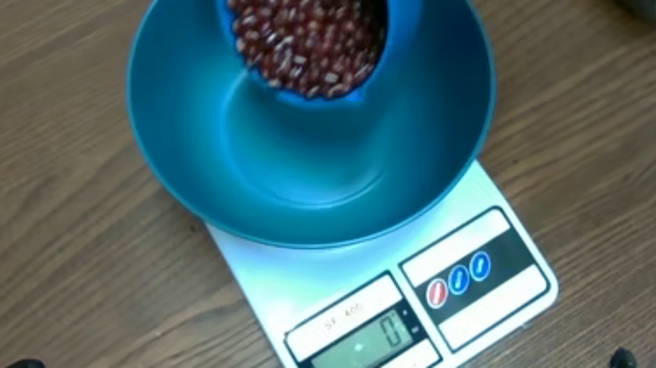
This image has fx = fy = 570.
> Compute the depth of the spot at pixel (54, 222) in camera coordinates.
The spot at pixel (54, 222) sits about 0.345 metres away.
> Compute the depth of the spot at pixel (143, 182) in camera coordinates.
The spot at pixel (143, 182) sits about 0.353 metres away.
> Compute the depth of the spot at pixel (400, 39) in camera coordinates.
The spot at pixel (400, 39) sits about 0.226 metres away.
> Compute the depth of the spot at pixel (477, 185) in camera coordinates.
The spot at pixel (477, 185) sits about 0.326 metres away.
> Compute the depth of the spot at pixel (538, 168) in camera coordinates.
The spot at pixel (538, 168) sits about 0.351 metres away.
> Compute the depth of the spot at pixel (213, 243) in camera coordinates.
The spot at pixel (213, 243) sits about 0.338 metres away.
